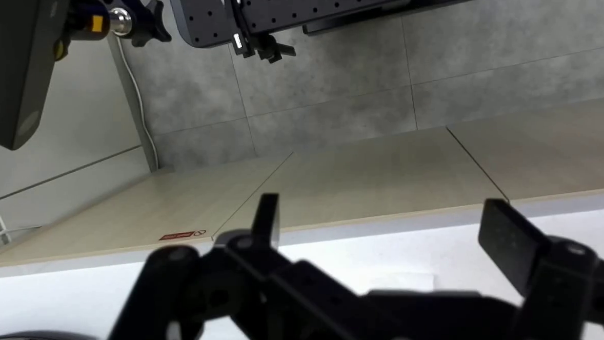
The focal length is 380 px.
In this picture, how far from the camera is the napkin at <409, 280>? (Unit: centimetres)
about 50.7 centimetres

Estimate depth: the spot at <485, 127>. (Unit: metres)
about 1.060 metres

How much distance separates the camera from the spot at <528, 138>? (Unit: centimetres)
about 84.4 centimetres

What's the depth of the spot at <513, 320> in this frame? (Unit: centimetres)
about 7.7 centimetres

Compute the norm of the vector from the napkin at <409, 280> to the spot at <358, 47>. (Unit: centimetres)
about 94.9 centimetres

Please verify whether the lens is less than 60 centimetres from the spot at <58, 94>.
nope

